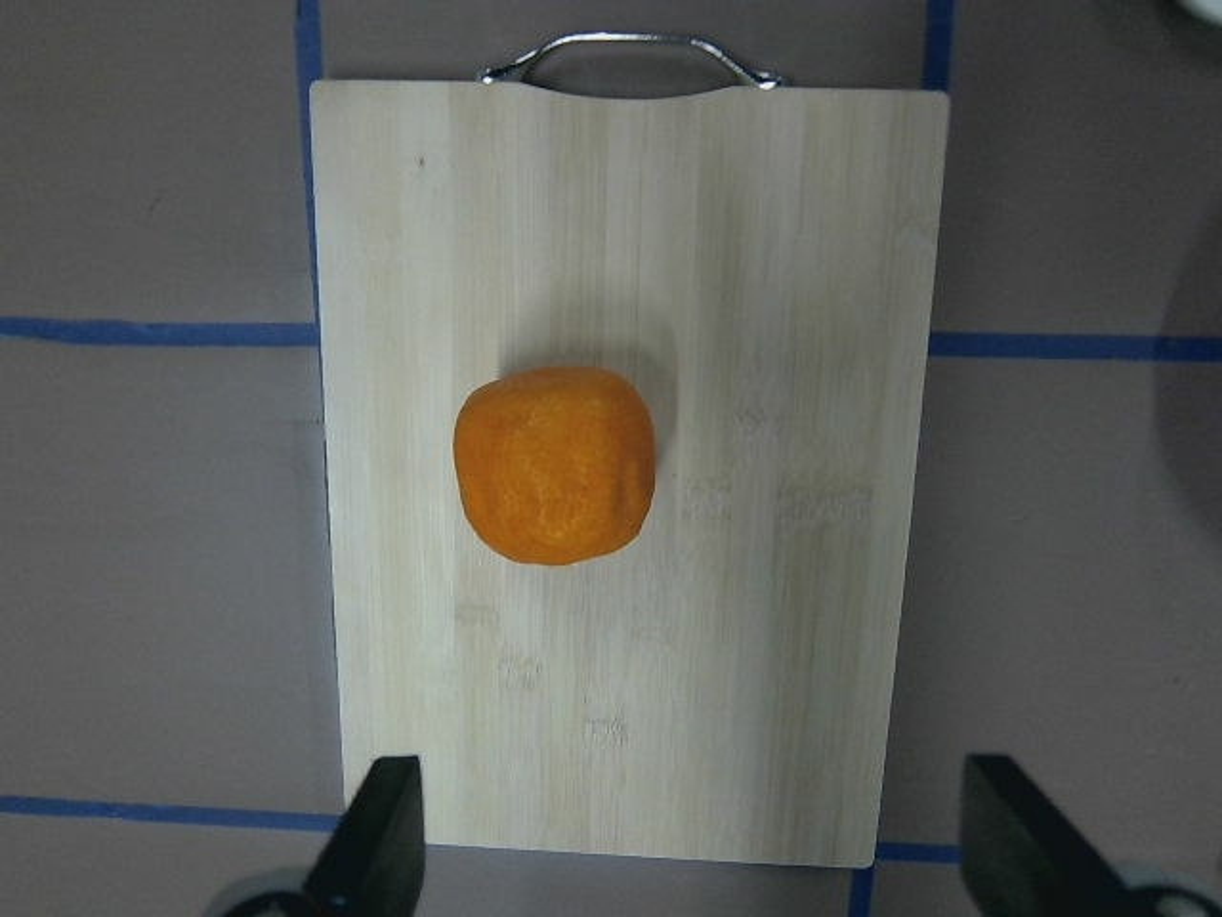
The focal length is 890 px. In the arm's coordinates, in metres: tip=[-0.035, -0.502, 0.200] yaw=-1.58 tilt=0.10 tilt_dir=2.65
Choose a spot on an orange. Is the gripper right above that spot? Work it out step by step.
Orange: at (554, 440)
Where the gripper would land: (673, 492)
Gap right in the image ≈ -0.041 m
Gap up in the image ≈ 0.036 m
Image right, in the arm's axes = (cos(yaw), sin(yaw)) = (cos(-1.58), sin(-1.58)) = (-0.009, -1.000)
Image up, in the arm's axes = (-sin(yaw), cos(yaw)) = (1.000, -0.009)
Move = gap right × image right + gap up × image up = -0.041 × (-0.009, -1.000) + 0.036 × (1.000, -0.009) = (0.036, 0.041) m
Target = tip + move = (-0.035, -0.502) + (0.036, 0.041) = (0.001, -0.461) m
Distance to move = √(0.036² + 0.041²) = 0.055 m
Lined up (within 0.02 m)? 0.055 ≥ 0.02, so no
